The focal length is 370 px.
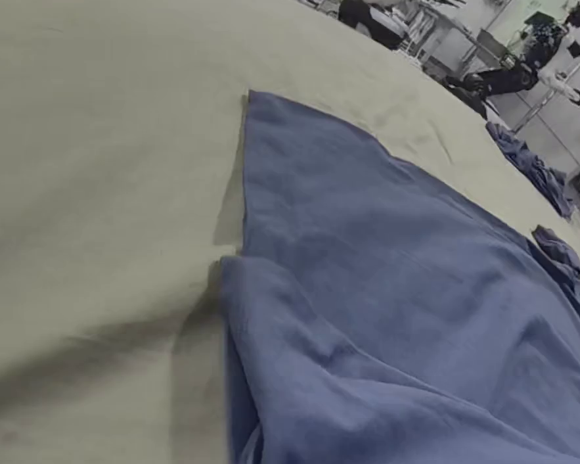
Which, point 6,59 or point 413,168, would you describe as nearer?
point 6,59

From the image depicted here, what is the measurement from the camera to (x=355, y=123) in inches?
14.72

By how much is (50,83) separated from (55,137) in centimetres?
6.9

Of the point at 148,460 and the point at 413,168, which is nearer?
the point at 148,460

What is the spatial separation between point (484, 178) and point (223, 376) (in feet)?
1.736

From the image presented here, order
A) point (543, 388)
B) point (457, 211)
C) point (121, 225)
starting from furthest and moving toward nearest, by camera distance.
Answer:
point (457, 211) > point (543, 388) > point (121, 225)

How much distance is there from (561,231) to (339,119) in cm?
65.5

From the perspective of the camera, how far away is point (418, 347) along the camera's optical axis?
0.190 m

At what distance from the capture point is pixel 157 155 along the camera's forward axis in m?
0.202

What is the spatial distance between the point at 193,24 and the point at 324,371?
41.5cm

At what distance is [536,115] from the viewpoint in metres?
3.129

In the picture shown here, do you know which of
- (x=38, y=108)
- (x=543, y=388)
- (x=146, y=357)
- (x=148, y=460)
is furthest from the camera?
(x=543, y=388)

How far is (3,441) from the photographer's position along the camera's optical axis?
7.8 cm

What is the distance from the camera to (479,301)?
0.818 ft

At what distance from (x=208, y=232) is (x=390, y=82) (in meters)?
0.566

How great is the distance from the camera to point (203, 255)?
0.547ft

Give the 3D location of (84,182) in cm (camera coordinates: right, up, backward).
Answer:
(-9.8, 2.9, -16.5)

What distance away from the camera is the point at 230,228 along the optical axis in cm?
18.7

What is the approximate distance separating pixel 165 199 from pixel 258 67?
0.245 meters

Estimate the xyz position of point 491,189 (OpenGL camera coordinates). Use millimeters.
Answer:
(297, 78, -514)

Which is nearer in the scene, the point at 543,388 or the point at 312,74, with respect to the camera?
the point at 543,388

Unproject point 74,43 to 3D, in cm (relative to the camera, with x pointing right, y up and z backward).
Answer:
(-17.2, 17.5, -26.6)

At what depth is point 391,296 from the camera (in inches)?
8.08
